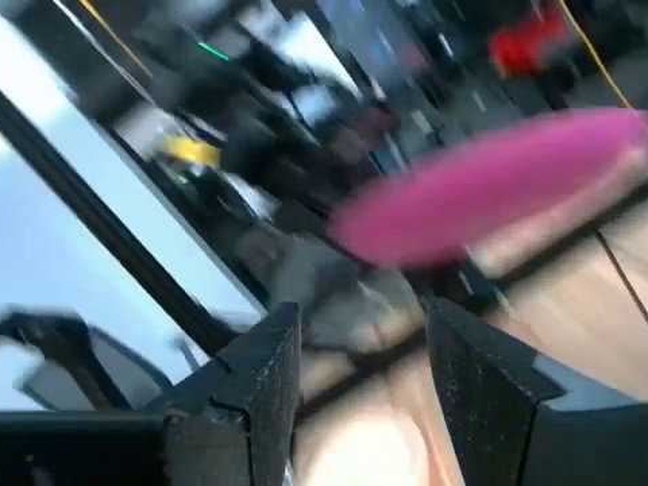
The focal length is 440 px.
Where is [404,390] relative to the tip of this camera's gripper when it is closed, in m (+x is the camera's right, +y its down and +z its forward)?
(0.113, 0.209, 0.561)

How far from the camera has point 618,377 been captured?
0.46 metres

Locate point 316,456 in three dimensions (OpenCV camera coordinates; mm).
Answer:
(-11, 333, 676)

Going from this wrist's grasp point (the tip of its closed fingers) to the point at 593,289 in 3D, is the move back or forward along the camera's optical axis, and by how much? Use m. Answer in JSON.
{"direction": "forward", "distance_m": 0.480}

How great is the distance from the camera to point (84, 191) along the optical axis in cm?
63.5

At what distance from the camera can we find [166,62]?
34.4 centimetres

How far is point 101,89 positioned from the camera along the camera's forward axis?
3.51 m

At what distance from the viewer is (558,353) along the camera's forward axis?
1.770ft

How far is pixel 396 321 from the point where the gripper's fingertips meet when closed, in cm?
75.6

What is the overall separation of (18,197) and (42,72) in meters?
1.13

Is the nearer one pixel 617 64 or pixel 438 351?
pixel 438 351

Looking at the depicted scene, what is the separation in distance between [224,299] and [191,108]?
356.4cm

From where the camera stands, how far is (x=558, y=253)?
683 mm

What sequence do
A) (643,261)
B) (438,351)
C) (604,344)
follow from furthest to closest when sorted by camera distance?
1. (643,261)
2. (604,344)
3. (438,351)

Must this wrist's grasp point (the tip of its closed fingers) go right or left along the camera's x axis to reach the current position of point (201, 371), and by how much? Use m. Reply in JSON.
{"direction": "left", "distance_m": 0.030}

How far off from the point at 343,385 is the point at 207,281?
3.13m

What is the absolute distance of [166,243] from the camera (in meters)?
3.60

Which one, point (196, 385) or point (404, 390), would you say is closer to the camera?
point (196, 385)

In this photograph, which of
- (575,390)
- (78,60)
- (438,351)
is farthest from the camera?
(78,60)

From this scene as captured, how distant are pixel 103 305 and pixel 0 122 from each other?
8.741 ft

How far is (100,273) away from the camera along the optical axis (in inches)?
116.97

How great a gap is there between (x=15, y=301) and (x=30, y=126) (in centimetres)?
271.3

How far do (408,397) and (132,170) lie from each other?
3423mm

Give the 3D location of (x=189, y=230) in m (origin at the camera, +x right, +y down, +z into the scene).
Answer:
(-1.142, -0.108, 3.712)

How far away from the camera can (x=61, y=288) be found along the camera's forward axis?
2885mm

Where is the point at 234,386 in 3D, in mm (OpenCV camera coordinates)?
(-13, 21, 63)

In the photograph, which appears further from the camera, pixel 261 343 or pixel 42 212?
pixel 42 212
